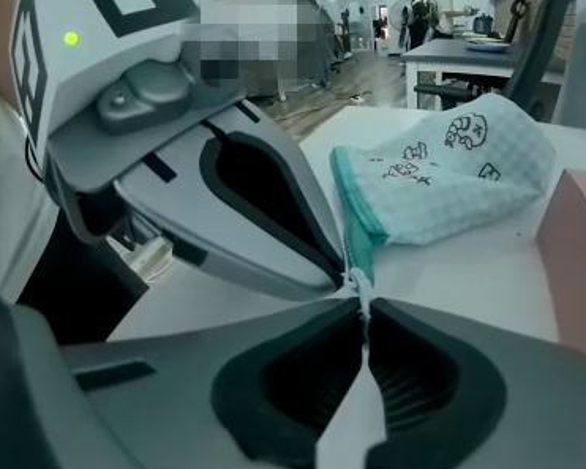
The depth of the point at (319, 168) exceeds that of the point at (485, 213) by 4.8 inches.
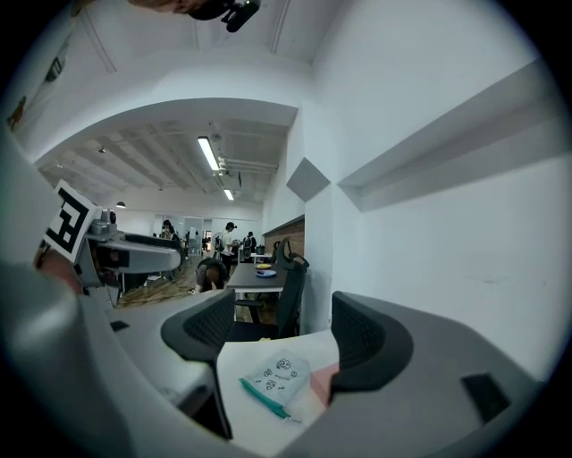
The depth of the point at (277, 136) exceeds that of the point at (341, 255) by 70.8 inches.
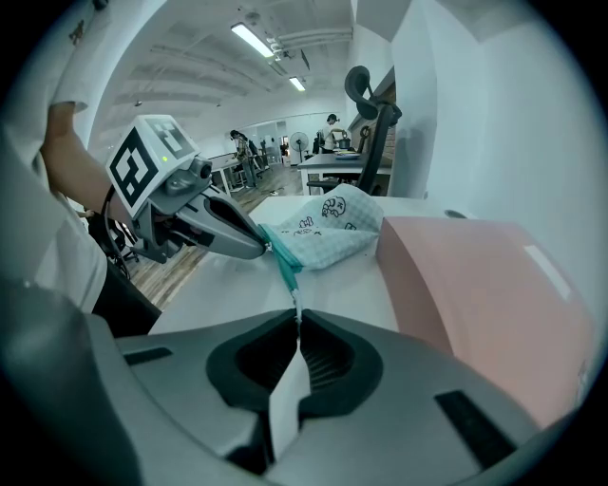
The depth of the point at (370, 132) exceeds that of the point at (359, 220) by 62.8 inches.
